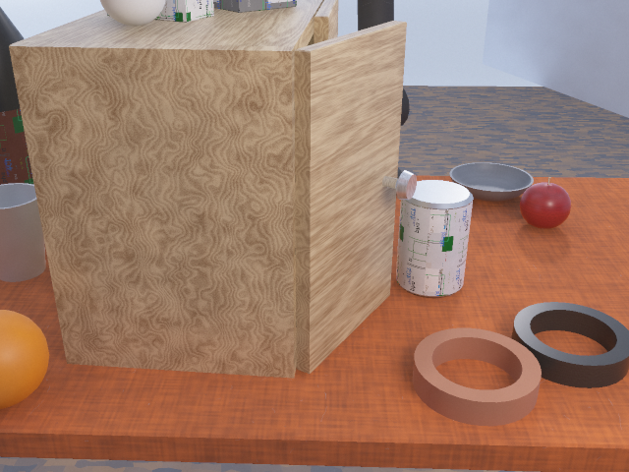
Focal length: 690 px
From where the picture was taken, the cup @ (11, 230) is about 73 centimeters away.
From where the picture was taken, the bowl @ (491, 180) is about 103 centimeters away.
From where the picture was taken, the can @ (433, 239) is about 70 centimeters away.
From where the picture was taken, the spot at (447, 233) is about 70 centimeters away.
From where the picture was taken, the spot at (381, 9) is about 89 centimeters away.
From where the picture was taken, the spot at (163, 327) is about 60 centimeters away.
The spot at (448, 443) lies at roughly 54 centimeters from the camera.
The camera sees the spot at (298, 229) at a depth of 56 centimeters.
